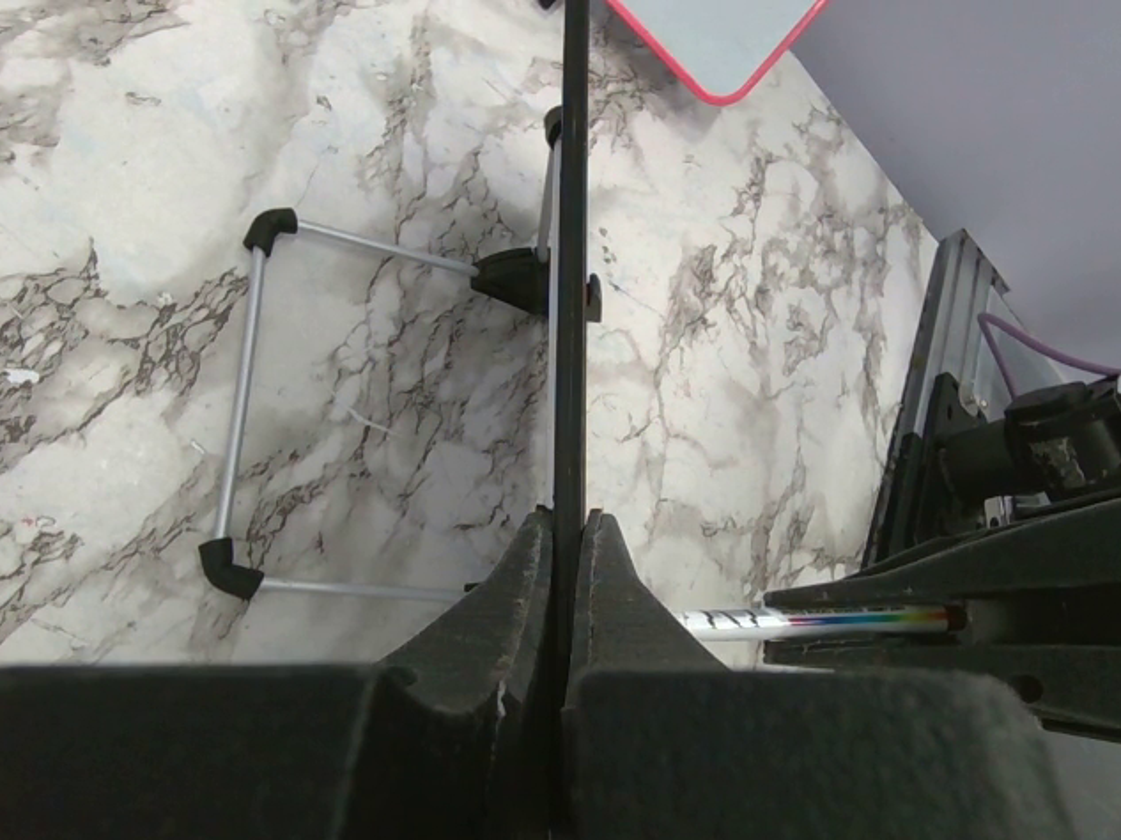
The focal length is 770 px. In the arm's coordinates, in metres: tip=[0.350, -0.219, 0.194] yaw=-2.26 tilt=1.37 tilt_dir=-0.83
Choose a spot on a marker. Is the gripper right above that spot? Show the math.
Marker: at (719, 624)
Where the gripper would land: (301, 658)
Gap right in the picture ≈ 0.096 m
Gap up in the picture ≈ 0.004 m
Picture right, in the arm's axes = (cos(yaw), sin(yaw)) = (cos(-2.26), sin(-2.26)) = (-0.636, -0.772)
Picture up, in the arm's axes = (-sin(yaw), cos(yaw)) = (0.772, -0.636)
Move = gap right × picture right + gap up × picture up = 0.096 × (-0.636, -0.772) + 0.004 × (0.772, -0.636) = (-0.058, -0.077) m
Goal = tip + move = (0.350, -0.219) + (-0.058, -0.077) = (0.292, -0.296) m
Distance to move = √((-0.058)² + (-0.077)²) = 0.096 m
Lined up (within 0.02 m)? 0.096 ≥ 0.02, so no
